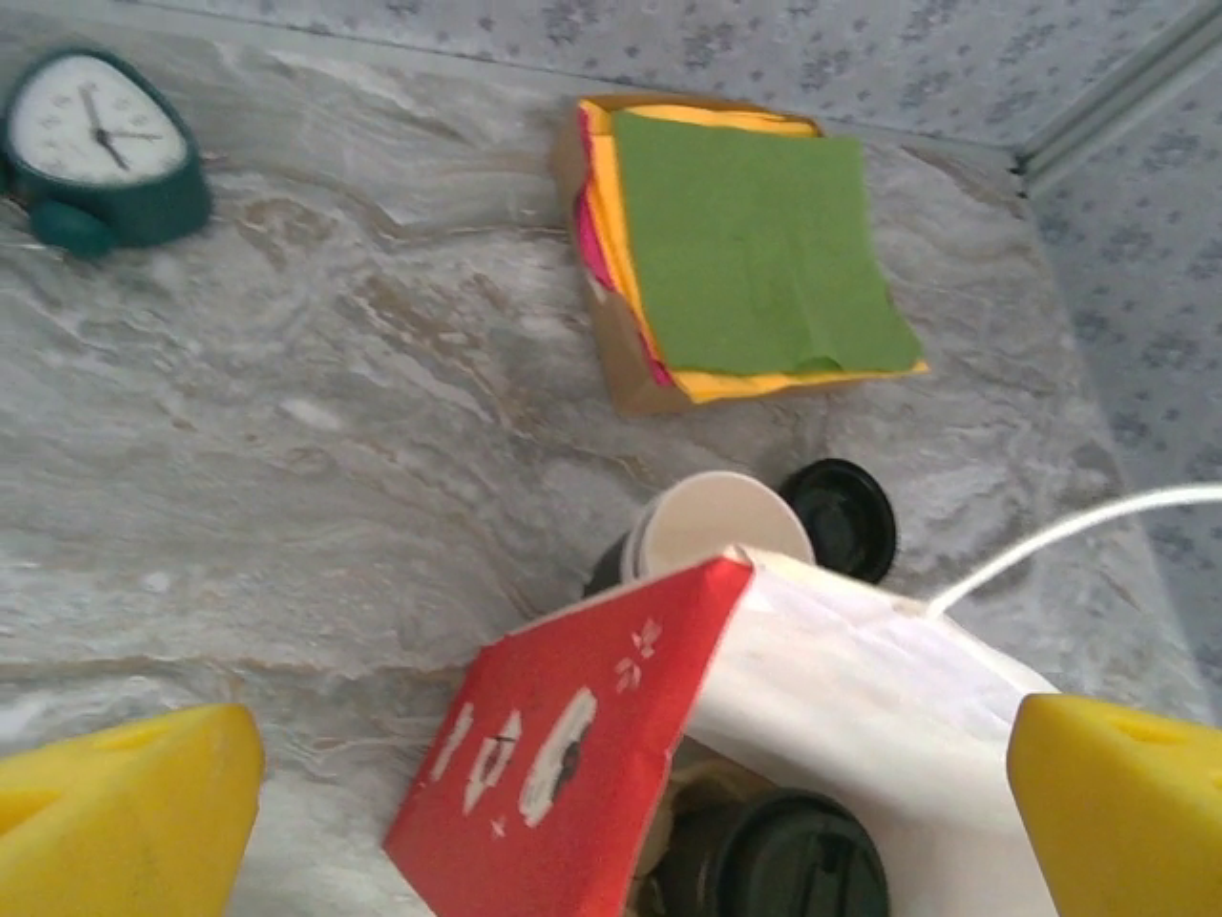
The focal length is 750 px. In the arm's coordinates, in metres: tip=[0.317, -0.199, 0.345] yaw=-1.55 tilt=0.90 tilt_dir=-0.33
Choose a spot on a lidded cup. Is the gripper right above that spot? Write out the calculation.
Lidded cup: pixel (791, 860)
Spot straight below the gripper: (373, 755)
Offset right in the image ≈ 0.159 m
Offset up in the image ≈ -0.041 m
Image right, in the arm's axes = (cos(yaw), sin(yaw)) = (cos(-1.55), sin(-1.55)) = (0.021, -1.000)
Image up, in the arm's axes = (-sin(yaw), cos(yaw)) = (1.000, 0.021)
Move = offset right * image right + offset up * image up = 0.159 * (0.021, -1.000) + (-0.041) * (1.000, 0.021) = (-0.038, -0.160) m
New position = tip + move = (0.317, -0.199) + (-0.038, -0.160) = (0.279, -0.359) m
Length of the move = sqrt((-0.038)^2 + (-0.160)^2) = 0.164 m
Lined up (within 0.02 m)? 0.164 >= 0.02, so no
